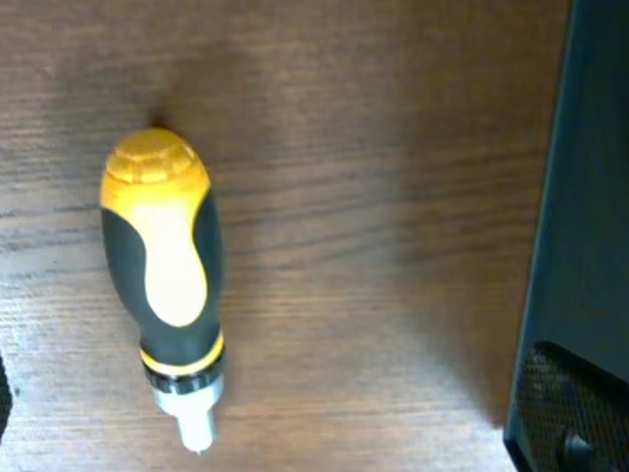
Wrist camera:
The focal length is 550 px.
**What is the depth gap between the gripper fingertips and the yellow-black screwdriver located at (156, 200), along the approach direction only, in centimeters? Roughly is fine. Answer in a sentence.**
The forward offset of the yellow-black screwdriver located at (156, 200) from the gripper's fingertips along the tool axis is 4 cm.

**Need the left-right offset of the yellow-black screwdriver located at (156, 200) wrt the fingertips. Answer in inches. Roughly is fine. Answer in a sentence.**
Lining my fingers up with the yellow-black screwdriver located at (156, 200) takes a sideways move of 1 in to the left.

